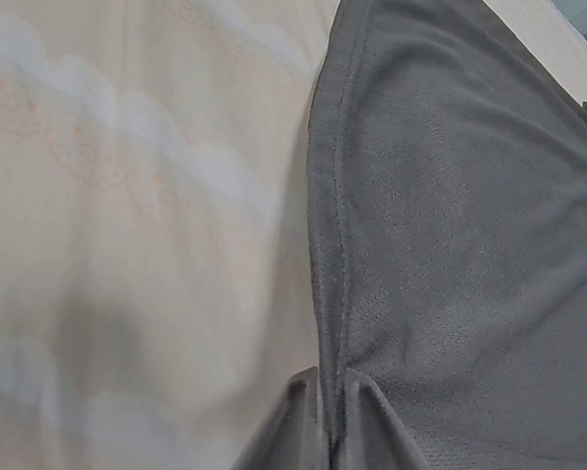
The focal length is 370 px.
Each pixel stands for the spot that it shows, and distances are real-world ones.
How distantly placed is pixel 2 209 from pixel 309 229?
0.089 meters

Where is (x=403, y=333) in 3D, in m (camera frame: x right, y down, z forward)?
(0.038, 0.035, 0.126)

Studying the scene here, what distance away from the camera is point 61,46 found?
3.94 inches

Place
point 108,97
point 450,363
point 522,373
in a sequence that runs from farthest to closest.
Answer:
point 522,373 → point 450,363 → point 108,97

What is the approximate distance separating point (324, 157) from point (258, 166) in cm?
2.6

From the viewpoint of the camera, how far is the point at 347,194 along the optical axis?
13.5cm

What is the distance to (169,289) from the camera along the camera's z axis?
9.7cm

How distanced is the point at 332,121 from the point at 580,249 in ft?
0.692

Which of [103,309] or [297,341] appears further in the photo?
[297,341]

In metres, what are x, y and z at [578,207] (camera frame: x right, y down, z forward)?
(0.223, -0.017, 0.242)

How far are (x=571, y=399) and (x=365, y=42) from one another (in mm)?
229

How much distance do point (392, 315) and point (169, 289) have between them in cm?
7.4

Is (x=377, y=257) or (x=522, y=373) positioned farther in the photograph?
(x=522, y=373)

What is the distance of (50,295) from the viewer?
82 millimetres

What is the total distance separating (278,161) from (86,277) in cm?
7.3

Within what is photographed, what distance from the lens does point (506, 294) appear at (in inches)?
6.35

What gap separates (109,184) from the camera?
9.7cm

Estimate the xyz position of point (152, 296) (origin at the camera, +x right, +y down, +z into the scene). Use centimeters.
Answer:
(-3.6, 1.6, 9.4)

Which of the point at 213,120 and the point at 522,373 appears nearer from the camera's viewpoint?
the point at 213,120

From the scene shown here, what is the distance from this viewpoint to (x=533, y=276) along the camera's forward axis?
0.584ft

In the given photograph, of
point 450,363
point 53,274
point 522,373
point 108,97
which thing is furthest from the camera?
point 522,373

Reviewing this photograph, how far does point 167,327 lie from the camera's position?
9.4 centimetres

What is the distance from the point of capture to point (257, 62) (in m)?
0.142
